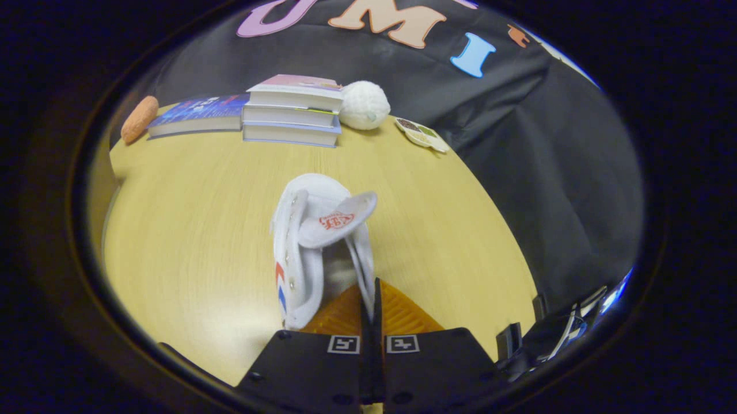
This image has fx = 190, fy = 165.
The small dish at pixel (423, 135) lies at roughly 50 centimeters from the camera.
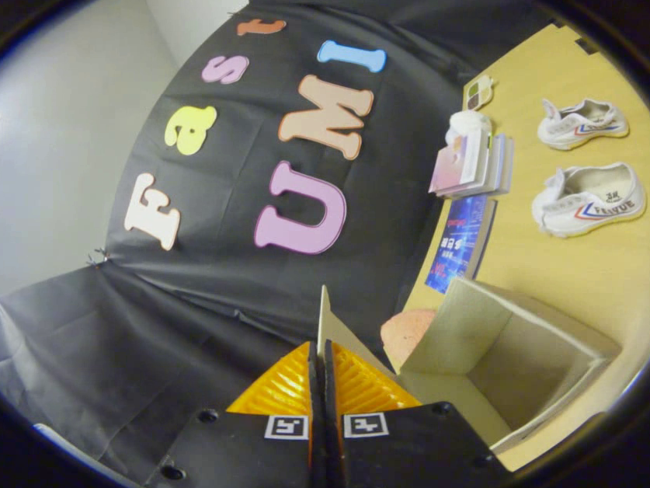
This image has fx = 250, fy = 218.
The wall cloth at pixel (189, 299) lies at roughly 90 centimeters from the camera.
